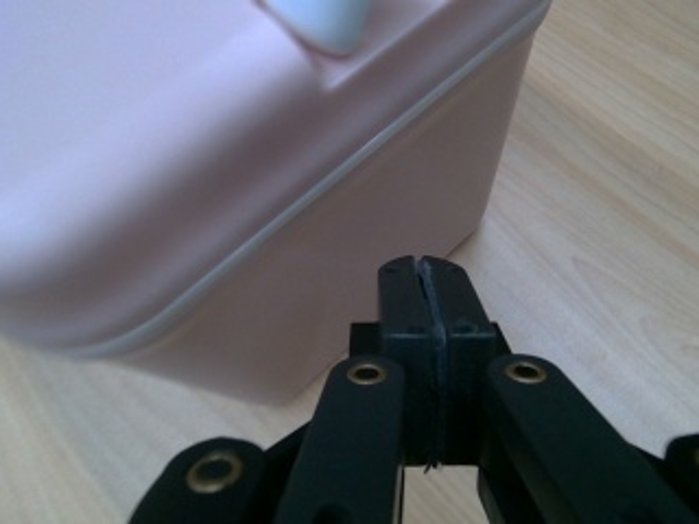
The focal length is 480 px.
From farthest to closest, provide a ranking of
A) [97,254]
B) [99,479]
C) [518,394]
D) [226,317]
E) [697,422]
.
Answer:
[99,479], [697,422], [226,317], [97,254], [518,394]

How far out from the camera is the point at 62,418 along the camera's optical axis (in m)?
0.223

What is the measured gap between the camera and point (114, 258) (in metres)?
0.093

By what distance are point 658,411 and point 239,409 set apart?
0.178m

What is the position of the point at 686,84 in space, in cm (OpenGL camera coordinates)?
(18.4, 9.7, -24.5)

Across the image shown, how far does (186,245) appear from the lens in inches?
3.96

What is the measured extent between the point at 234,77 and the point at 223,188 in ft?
0.072

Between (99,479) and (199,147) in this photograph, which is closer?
(199,147)

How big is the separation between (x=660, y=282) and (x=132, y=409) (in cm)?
24.7

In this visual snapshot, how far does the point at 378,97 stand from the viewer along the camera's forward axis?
109mm

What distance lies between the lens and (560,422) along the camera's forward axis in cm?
5.8

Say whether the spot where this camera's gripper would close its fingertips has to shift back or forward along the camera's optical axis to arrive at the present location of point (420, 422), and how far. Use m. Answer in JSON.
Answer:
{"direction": "back", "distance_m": 0.032}

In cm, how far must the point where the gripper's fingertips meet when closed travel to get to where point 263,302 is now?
4.7

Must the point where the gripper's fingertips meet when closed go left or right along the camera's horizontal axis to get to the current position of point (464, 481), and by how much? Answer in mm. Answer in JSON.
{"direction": "right", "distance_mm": 30}

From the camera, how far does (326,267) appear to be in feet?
0.484

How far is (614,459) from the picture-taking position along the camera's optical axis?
0.052 m

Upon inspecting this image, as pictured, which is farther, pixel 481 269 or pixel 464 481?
pixel 481 269

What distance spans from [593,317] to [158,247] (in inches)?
7.27

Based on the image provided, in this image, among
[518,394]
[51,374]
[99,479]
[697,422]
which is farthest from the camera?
[51,374]

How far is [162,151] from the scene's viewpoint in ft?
0.299

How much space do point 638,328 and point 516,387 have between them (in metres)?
0.170

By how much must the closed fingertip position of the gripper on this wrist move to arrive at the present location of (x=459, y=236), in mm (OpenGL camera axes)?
(35, 20, -105)

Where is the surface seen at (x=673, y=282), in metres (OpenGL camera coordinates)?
(0.148, -0.009, -0.206)

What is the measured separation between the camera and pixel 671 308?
0.201m

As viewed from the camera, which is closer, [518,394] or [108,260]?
[518,394]

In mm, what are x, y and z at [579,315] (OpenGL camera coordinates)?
(104, -24, -206)

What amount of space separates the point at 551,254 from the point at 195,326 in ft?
0.553
